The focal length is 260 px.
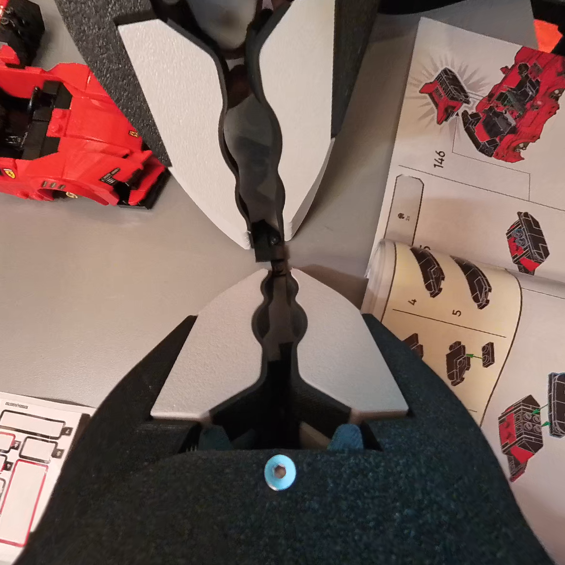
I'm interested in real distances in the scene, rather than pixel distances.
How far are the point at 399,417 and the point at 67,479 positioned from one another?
0.073 meters

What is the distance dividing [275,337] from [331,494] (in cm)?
9.5

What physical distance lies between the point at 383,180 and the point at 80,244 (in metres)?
0.179

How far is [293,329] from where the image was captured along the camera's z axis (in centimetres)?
11.0

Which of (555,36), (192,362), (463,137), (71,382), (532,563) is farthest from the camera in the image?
(555,36)

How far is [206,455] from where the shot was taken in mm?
51

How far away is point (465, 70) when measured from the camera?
0.606 feet

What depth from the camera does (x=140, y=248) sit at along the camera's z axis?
0.481 ft

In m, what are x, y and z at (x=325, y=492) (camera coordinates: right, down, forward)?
(0.008, 0.038, 0.046)

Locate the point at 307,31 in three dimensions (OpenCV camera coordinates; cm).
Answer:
(0.8, -8.1, 8.8)

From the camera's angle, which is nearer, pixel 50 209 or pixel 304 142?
pixel 304 142

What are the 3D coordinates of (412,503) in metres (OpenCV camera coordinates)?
(0.022, 0.039, 0.044)

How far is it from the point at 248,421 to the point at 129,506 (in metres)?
0.033

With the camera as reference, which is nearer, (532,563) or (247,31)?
(532,563)

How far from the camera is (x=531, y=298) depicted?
0.126 m

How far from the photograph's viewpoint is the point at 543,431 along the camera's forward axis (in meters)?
0.125

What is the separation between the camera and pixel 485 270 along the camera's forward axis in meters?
0.130

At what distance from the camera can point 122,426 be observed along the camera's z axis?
0.060 meters

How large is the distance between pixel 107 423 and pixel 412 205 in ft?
0.565

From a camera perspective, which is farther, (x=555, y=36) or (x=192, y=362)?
(x=555, y=36)

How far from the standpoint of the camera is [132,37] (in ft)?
0.266

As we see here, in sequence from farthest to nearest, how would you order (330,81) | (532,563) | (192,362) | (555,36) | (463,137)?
(555,36) > (463,137) > (330,81) > (192,362) > (532,563)

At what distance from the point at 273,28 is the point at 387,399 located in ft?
0.382
